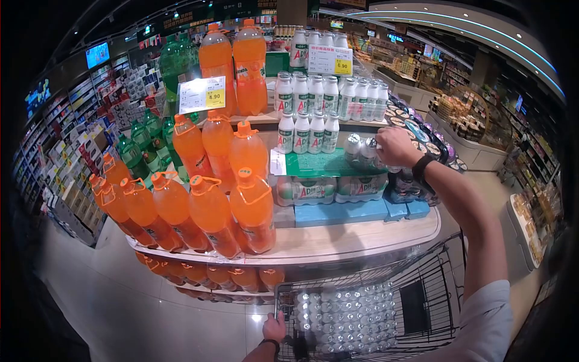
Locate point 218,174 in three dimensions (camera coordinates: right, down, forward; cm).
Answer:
(-24.9, -1.8, 59.0)

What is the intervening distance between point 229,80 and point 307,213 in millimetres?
505

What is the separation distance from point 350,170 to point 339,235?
0.233 m

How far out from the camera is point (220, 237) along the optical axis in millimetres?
432

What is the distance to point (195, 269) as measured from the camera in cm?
62.1

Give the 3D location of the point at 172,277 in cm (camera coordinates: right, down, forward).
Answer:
(-63.0, 51.0, 72.2)

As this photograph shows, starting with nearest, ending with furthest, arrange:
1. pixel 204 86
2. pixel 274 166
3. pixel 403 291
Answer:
pixel 204 86
pixel 274 166
pixel 403 291

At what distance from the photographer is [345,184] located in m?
0.608

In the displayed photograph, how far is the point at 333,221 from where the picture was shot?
0.626 meters

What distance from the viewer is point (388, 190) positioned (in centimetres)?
67.2

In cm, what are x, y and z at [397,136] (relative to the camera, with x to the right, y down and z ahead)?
(23.7, -10.0, 36.6)

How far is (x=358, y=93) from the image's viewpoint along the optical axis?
20.96 inches

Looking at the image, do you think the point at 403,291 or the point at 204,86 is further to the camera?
the point at 403,291

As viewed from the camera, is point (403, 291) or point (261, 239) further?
point (403, 291)

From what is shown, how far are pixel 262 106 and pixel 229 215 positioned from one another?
372mm

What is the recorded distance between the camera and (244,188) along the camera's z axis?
1.226ft

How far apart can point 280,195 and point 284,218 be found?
0.081 m

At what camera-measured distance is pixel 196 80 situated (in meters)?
0.434

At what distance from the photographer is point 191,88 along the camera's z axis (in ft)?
1.429

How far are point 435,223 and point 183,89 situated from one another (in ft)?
3.622

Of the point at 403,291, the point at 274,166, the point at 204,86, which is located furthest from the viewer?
the point at 403,291

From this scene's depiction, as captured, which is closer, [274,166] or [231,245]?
[231,245]

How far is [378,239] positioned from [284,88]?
1.951ft
